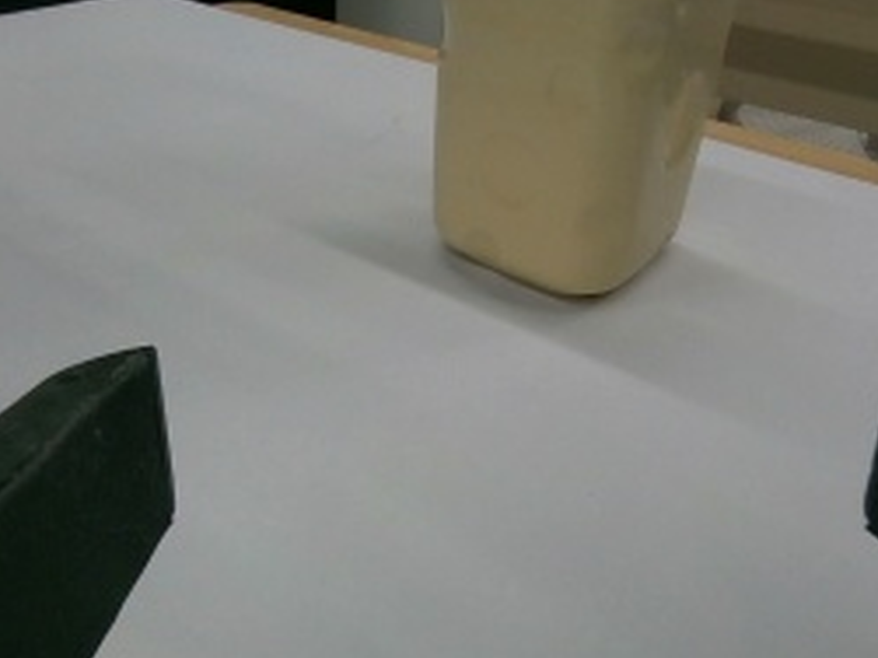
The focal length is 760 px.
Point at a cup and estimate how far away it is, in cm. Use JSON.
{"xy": [589, 15], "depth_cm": 21.7}
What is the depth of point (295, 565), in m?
0.178
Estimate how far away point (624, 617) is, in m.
0.171
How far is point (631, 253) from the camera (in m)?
0.269
